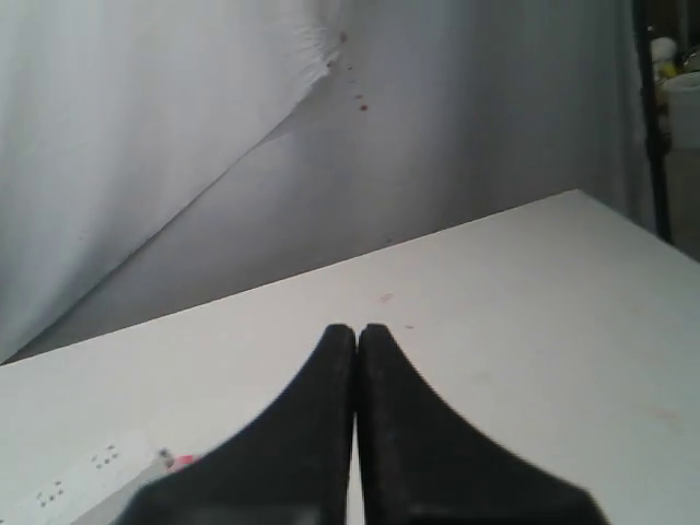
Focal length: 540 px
Prompt: Where in the image can you see a power strip?
Response: <77, 480>

Prompt: What's the camera depth reading for the surface at <237, 113>, in centimetres? Leave out the unit.
Response: 74

